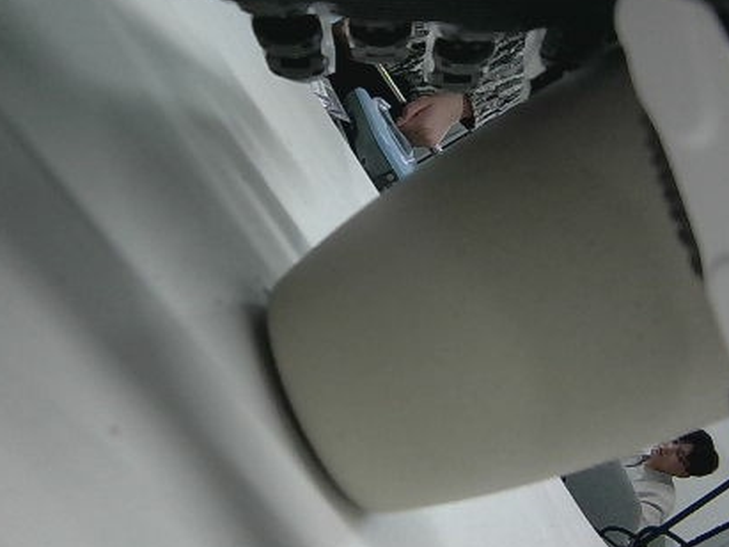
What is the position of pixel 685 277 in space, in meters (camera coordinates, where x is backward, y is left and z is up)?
(-0.113, -0.044, -0.001)

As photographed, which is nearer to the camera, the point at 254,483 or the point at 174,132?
the point at 254,483

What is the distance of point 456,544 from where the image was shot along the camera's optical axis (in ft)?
0.759

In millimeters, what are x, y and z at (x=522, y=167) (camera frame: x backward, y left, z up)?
(-121, -24, 16)

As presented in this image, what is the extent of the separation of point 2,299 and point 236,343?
0.064 m

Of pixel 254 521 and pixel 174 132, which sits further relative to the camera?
pixel 174 132

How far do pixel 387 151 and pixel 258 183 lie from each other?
42.9 centimetres

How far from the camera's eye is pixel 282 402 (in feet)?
0.533

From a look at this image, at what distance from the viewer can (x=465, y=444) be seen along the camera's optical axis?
13.6 cm

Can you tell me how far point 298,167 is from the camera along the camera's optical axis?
30.8 cm

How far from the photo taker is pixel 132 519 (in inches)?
3.79

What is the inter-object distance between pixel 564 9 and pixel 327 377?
0.079 meters

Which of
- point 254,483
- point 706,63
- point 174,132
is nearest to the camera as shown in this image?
point 706,63

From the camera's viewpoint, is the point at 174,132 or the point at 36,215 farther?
the point at 174,132

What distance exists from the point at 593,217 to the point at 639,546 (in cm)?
75.2

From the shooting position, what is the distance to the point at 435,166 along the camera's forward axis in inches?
5.41

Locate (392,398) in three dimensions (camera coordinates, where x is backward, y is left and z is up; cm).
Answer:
(-13.7, -0.5, -2.1)

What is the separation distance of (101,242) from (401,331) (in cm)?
4.8

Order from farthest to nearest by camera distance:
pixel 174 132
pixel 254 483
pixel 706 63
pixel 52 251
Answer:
pixel 174 132 > pixel 254 483 > pixel 52 251 > pixel 706 63

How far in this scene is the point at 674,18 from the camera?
0.239 feet

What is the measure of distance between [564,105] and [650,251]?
0.025 metres

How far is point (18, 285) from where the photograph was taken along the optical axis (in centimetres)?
9.9

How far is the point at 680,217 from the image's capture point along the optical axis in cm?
9.1
